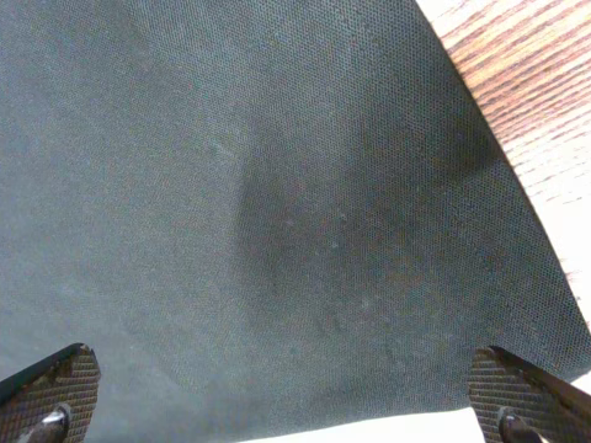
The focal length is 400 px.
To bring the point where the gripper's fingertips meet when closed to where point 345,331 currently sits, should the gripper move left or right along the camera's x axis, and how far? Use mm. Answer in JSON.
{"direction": "right", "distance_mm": 25}

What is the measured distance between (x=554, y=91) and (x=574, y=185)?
0.099 ft

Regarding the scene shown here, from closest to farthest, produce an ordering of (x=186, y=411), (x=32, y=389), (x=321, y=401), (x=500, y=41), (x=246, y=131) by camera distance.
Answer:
(x=32, y=389), (x=500, y=41), (x=246, y=131), (x=321, y=401), (x=186, y=411)

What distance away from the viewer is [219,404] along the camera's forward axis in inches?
8.58

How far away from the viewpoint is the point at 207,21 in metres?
0.130

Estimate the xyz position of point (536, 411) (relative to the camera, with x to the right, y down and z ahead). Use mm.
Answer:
(44, 35, 74)

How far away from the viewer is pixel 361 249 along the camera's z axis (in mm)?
153

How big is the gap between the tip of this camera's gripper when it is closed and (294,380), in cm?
10.8

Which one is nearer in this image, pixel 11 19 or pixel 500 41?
pixel 500 41

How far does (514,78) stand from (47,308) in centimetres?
24.5

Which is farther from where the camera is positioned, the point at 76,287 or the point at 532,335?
the point at 76,287

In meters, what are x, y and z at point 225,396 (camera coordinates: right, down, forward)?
(-0.038, 0.095, 0.214)

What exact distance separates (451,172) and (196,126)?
0.300 ft

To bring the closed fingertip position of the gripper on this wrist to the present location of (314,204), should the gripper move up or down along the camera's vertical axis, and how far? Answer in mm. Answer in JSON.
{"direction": "up", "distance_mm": 41}

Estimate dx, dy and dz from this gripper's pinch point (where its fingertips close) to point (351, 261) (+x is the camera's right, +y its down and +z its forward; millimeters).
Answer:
(25, -19, 62)

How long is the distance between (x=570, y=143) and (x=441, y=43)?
0.049 meters

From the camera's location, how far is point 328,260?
0.522 ft

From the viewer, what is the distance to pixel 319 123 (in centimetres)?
13.6

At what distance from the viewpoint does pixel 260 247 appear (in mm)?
165

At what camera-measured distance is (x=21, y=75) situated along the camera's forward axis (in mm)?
156

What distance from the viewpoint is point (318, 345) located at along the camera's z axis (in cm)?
18.0

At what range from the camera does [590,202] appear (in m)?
0.126

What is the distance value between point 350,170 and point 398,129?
0.069 ft

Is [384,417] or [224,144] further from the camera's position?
[384,417]

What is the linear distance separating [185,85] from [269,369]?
0.446ft

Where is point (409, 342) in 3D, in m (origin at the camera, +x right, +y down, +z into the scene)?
(0.047, 0.050, 0.167)

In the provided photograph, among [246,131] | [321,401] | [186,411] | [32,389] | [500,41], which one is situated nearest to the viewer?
[32,389]
